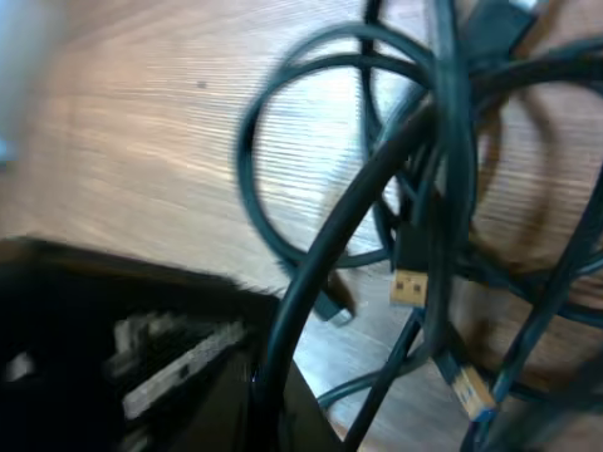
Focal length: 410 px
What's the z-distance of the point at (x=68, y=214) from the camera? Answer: The point at (x=68, y=214) sits about 0.429 m away.
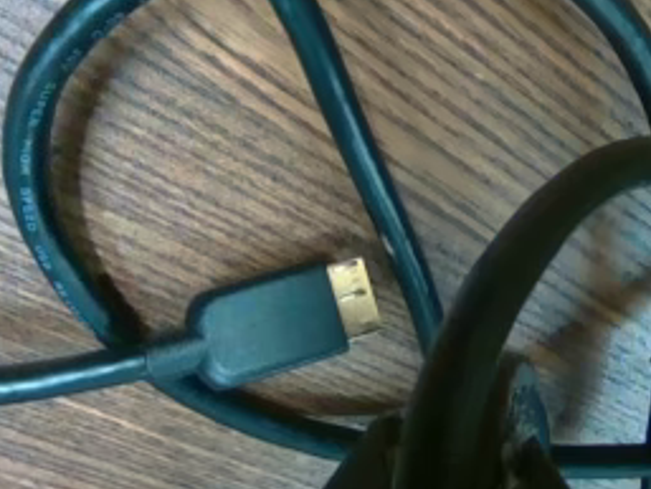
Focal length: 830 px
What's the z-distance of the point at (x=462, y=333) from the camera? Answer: The point at (x=462, y=333) sits about 0.081 m away.
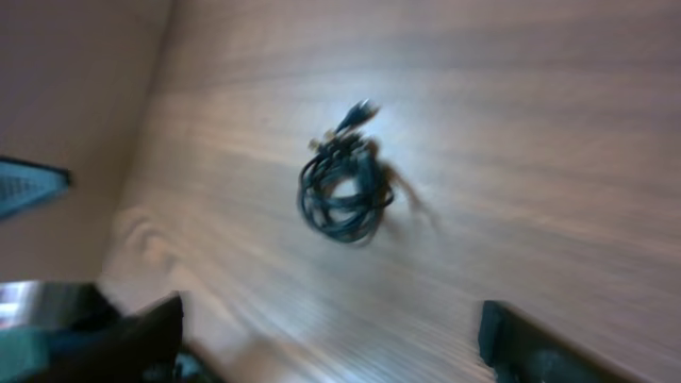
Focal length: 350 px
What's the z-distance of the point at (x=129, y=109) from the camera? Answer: The point at (x=129, y=109) sits about 0.865 m away.
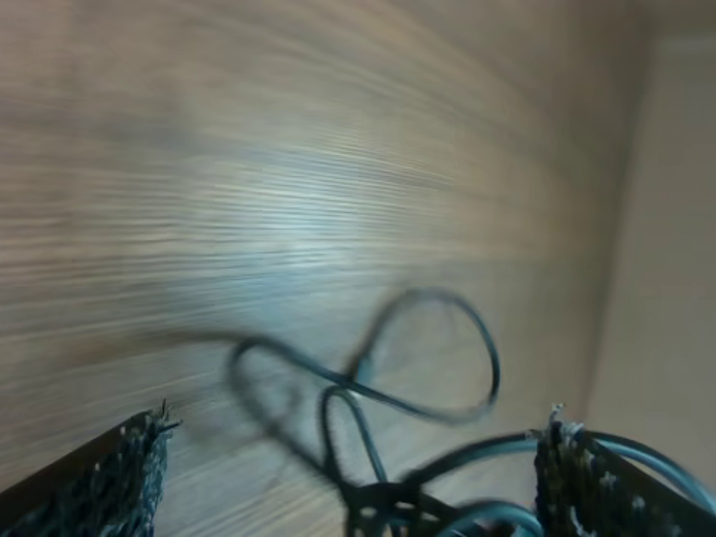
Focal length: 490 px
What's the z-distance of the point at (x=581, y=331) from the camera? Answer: The point at (x=581, y=331) sits about 0.771 m away.
